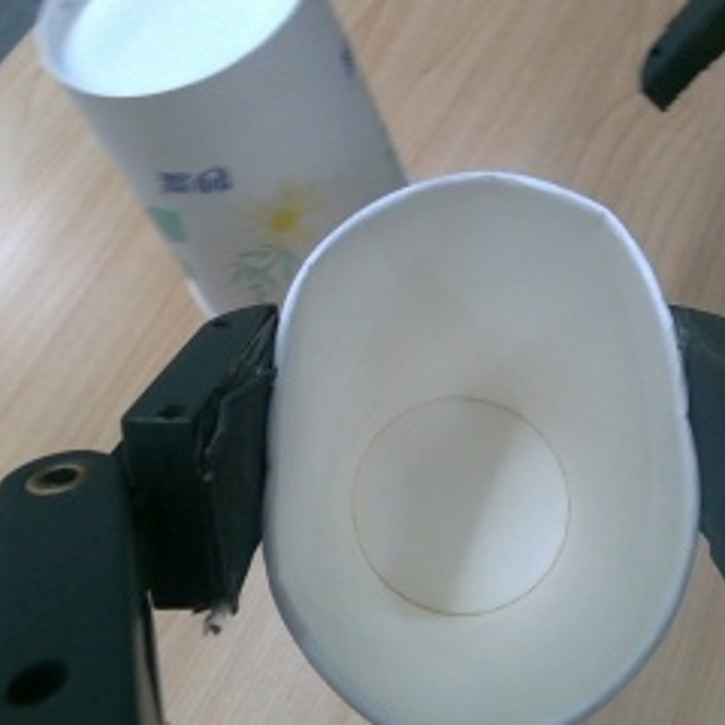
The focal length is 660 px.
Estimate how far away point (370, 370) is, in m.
0.123
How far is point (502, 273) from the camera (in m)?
0.114
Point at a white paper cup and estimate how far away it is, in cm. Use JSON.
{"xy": [484, 499], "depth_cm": 13.2}
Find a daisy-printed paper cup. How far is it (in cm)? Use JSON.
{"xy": [219, 89], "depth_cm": 11.4}
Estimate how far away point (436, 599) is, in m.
0.123
